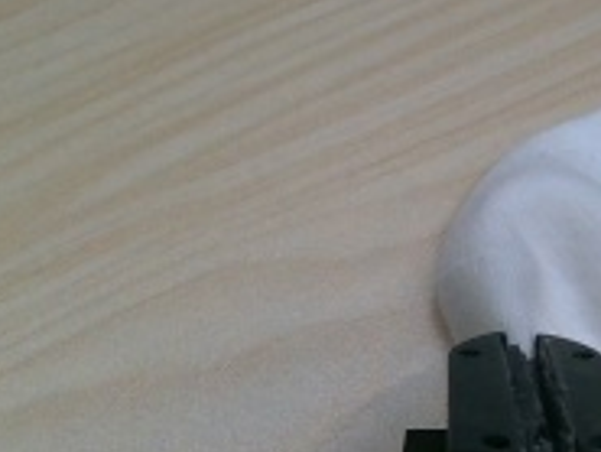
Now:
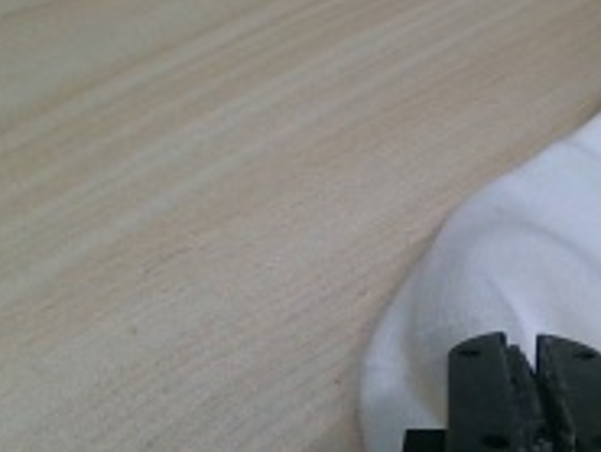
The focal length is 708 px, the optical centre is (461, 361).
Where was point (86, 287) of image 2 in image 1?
out of view
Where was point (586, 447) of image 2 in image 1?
on the gripper
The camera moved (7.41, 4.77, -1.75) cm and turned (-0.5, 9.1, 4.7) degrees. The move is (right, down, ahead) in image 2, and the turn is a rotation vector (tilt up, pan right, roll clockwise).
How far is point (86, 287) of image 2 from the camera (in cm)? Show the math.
Match in image 1: out of view, so can't triangulate
Depth by eye: about 12.6 cm
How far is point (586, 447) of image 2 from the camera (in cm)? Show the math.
Match in image 1: it moves with the camera, so can't triangulate
Depth by eye: about 7.5 cm
